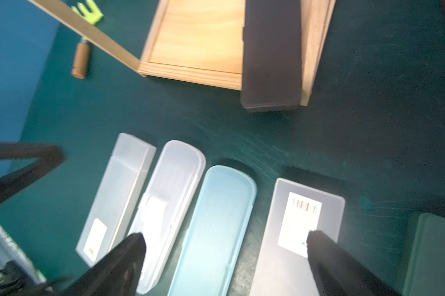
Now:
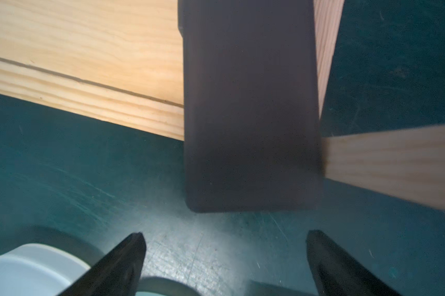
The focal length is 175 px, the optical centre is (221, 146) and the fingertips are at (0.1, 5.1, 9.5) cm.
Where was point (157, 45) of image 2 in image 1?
[234, 49]
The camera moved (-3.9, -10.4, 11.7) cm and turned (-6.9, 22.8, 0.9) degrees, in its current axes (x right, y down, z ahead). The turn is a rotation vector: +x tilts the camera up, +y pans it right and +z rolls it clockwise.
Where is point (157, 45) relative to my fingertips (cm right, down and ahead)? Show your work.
Same point in image 1: (234, 49)
Lens distortion: small, but non-square pixels can throw off triangulation
Depth ≈ 11.9 cm
Right of the camera ≈ -4.4 cm
Down from the camera ≈ -6.4 cm
Offset = (right, down, depth) − fingertips = (-4.4, -6.4, 11.9) − (0.1, 5.1, 9.5) = (-4.5, -11.5, 2.4) cm
Is that point where the fingertips would close? no
